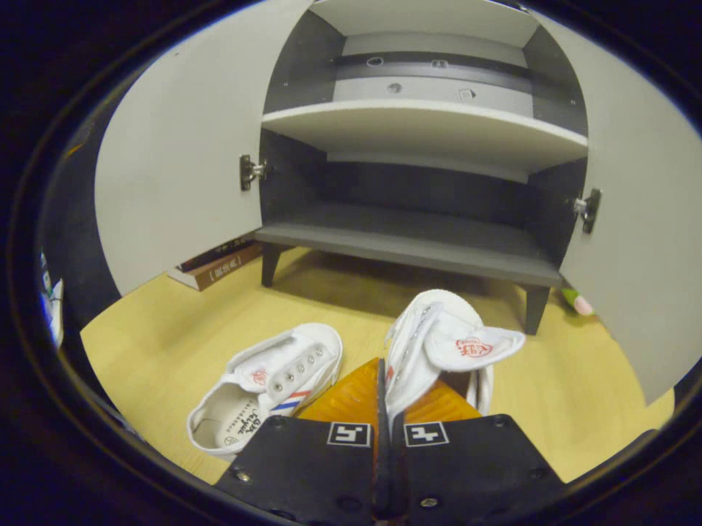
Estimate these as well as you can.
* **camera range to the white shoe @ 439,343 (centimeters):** 12.0
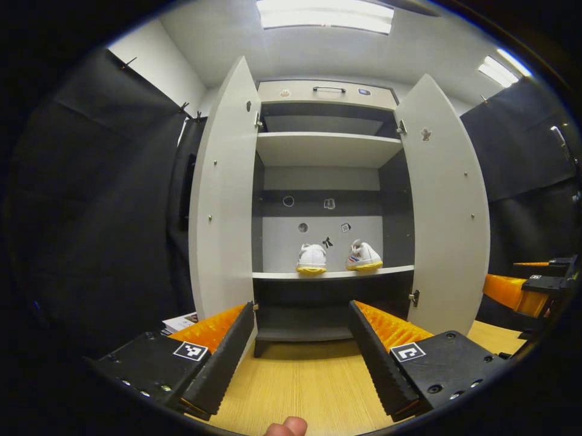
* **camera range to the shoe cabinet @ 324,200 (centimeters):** 74.5
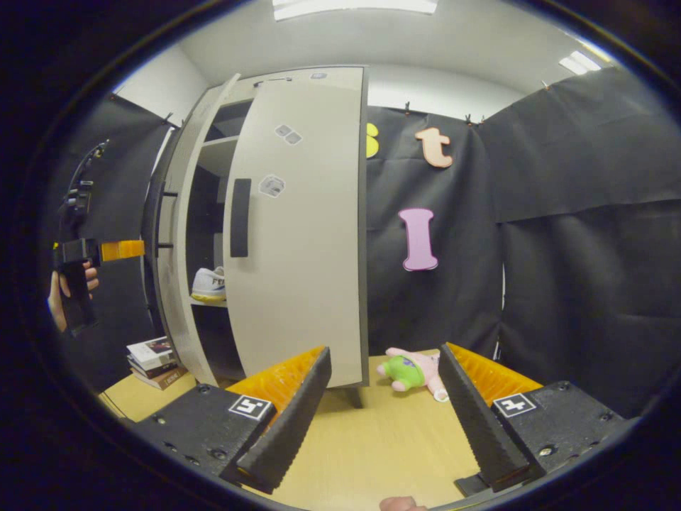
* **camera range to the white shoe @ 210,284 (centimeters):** 42.2
